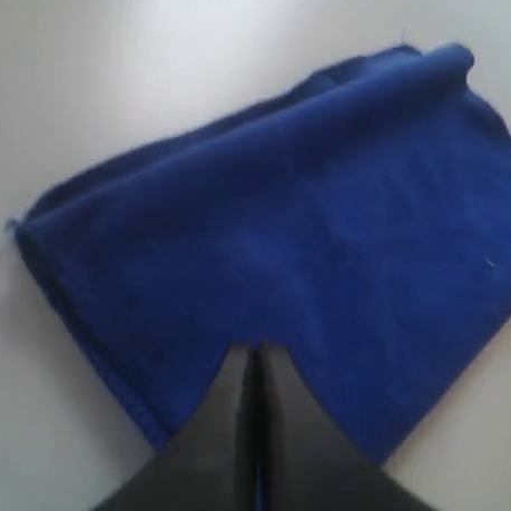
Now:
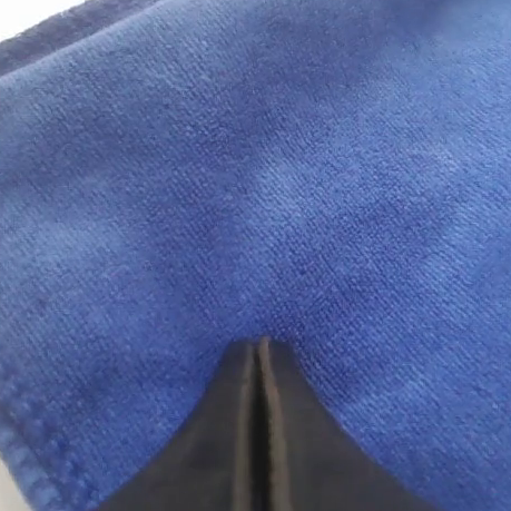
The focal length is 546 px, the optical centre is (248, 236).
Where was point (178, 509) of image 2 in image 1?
on the gripper
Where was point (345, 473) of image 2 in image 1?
on the gripper
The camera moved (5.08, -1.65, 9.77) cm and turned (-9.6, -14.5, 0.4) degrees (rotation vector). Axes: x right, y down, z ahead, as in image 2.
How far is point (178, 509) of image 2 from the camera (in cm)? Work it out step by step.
Same point in image 1: it moves with the camera, so can't triangulate
Depth by eye ~ 6.2 cm
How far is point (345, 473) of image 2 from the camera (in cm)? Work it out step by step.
Same point in image 1: it moves with the camera, so can't triangulate
Depth by eye ~ 7.0 cm
